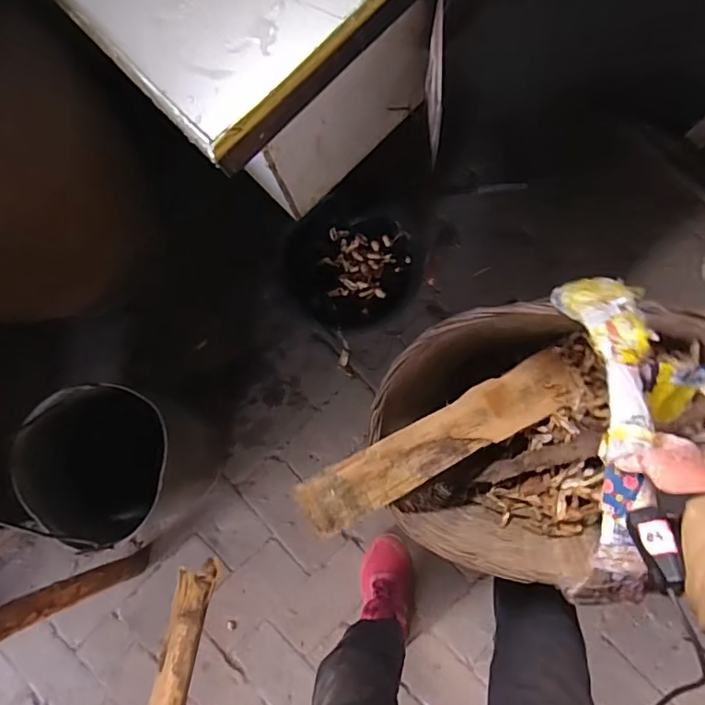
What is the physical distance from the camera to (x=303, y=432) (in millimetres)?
1202

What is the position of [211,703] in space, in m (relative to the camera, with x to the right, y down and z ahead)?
(-0.300, 0.747, 1.167)

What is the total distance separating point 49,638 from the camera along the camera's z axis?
1223mm

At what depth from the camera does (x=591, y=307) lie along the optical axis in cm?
65.0

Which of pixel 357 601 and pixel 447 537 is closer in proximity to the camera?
pixel 447 537

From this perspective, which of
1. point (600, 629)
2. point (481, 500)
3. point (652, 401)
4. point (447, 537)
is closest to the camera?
point (652, 401)

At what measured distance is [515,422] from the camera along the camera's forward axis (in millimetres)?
829

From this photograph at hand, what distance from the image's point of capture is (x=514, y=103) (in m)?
1.145

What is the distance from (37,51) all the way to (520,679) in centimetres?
91.4

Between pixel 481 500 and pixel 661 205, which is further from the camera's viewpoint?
pixel 661 205

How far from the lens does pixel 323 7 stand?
0.517 meters

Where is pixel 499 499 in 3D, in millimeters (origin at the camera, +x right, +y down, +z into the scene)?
(236, 236, 877)

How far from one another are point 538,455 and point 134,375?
840 mm

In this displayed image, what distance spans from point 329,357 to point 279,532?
0.386 metres

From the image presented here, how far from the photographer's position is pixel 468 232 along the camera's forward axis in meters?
1.231

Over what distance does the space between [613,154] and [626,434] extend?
0.837m

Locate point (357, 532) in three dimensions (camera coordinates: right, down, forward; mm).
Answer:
(11, 374, 1141)

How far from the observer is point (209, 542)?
1.179 m

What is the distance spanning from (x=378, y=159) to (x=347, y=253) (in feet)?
0.611

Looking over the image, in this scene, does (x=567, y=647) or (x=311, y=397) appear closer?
(x=567, y=647)

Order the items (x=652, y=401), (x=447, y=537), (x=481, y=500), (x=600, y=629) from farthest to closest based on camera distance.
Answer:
1. (x=600, y=629)
2. (x=481, y=500)
3. (x=447, y=537)
4. (x=652, y=401)

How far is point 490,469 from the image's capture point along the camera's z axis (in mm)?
854

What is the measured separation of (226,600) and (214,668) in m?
0.150
